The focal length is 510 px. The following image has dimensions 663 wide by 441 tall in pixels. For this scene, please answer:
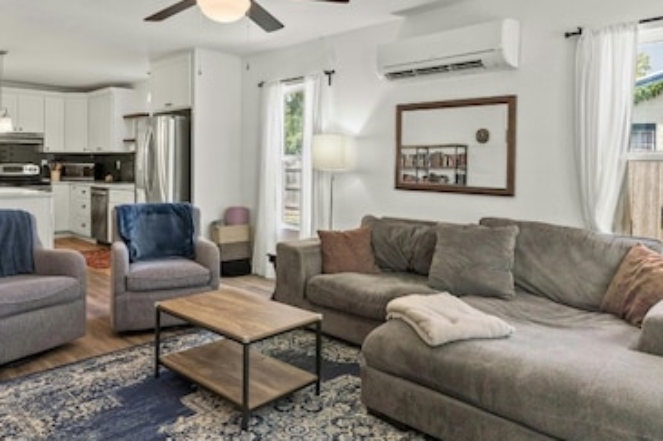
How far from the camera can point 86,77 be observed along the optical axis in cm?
720

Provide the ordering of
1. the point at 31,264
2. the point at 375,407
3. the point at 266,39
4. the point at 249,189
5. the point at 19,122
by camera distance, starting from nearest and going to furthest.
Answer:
the point at 375,407, the point at 31,264, the point at 266,39, the point at 249,189, the point at 19,122

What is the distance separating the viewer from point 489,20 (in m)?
3.68

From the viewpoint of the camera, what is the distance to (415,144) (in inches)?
167

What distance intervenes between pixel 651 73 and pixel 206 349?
10.5 feet

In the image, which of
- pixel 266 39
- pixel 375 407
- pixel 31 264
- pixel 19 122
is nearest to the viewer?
pixel 375 407

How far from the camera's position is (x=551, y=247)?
128 inches

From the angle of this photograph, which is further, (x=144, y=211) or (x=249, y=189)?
(x=249, y=189)

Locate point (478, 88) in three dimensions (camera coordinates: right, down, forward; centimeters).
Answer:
(111, -102, 383)

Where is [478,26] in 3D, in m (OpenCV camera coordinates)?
(1.05, -1.40, 3.56)

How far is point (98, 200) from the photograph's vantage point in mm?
7589

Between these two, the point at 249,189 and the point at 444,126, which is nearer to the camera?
the point at 444,126

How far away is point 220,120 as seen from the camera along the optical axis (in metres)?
5.59

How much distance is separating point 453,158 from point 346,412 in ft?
7.07

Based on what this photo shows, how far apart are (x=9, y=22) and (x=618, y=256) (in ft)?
16.7

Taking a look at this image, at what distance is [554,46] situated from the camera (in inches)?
135

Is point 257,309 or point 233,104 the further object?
point 233,104

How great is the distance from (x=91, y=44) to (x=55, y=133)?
3.50 m

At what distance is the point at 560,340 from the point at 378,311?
1.17 meters

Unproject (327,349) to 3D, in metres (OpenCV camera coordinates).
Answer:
(-0.03, 0.85, 3.57)

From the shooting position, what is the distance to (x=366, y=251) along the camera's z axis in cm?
396

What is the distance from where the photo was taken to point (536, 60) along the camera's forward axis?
351 cm

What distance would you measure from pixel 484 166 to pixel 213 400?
8.09 ft
